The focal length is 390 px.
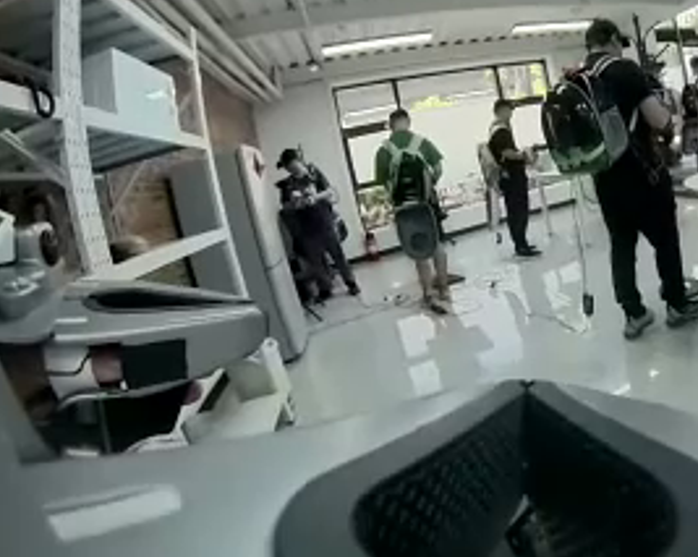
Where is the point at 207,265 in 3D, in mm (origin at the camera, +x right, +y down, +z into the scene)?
(-925, -69, 2786)

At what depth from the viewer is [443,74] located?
15.825ft

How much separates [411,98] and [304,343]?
11.777 ft

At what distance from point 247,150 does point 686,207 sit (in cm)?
431.9

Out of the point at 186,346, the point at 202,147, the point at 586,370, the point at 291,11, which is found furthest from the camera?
the point at 291,11

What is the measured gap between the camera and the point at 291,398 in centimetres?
243.8

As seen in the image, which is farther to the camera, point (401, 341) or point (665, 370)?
point (401, 341)

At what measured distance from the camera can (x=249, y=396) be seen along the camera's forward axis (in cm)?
214.3

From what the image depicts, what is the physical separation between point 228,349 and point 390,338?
2666 mm

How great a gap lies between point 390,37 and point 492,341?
320.5 centimetres

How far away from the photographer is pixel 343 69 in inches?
202.12

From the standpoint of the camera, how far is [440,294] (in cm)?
323.2

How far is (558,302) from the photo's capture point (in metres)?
2.373

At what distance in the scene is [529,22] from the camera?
11.670ft

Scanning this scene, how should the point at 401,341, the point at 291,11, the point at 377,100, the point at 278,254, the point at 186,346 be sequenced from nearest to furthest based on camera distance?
the point at 186,346 < the point at 401,341 < the point at 278,254 < the point at 291,11 < the point at 377,100

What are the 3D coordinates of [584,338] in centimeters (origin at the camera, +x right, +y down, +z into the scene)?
(117.4, 36.1, 181.6)

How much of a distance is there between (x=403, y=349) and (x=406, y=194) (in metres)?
1.213

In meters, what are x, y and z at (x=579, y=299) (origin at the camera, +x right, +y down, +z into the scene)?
(1.439, 0.183, 2.266)

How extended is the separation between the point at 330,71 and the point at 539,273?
13.077 feet

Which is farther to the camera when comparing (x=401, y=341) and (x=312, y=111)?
(x=312, y=111)

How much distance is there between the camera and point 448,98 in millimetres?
4905

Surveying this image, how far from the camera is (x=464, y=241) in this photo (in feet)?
16.817

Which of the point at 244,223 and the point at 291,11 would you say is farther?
the point at 291,11
